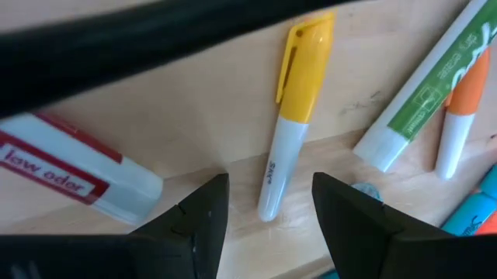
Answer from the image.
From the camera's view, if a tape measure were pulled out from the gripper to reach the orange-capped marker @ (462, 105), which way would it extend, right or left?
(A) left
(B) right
B
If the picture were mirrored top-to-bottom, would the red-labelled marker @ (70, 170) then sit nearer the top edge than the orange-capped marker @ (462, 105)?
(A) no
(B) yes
B
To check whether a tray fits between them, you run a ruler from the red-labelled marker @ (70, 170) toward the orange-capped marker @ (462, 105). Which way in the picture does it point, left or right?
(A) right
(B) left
A
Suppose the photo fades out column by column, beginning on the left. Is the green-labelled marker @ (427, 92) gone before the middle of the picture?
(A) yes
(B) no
B
